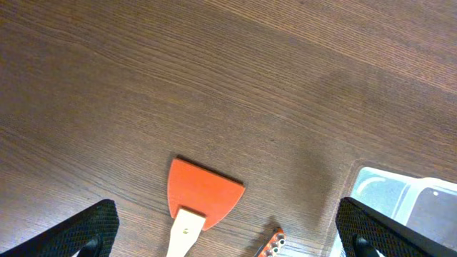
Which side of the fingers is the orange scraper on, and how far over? 3.0 cm left
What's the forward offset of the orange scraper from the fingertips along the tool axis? ~15.5 cm
